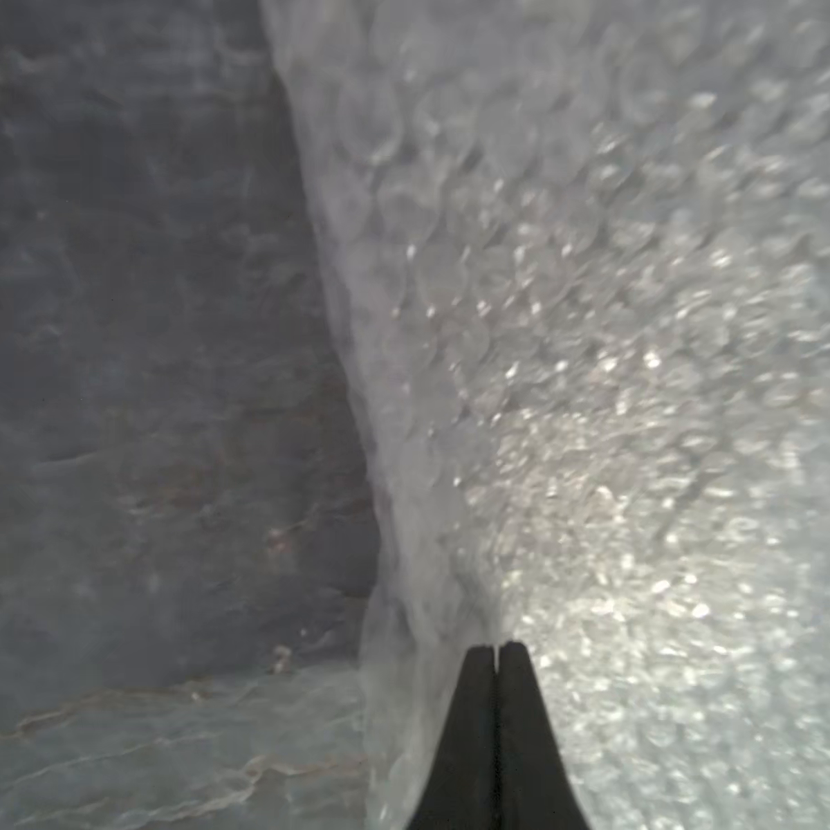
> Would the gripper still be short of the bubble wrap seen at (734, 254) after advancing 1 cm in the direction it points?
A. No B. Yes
B
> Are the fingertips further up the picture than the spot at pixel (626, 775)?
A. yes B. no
A
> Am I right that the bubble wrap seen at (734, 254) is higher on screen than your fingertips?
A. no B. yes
B
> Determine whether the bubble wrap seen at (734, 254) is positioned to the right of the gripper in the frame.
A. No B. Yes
B
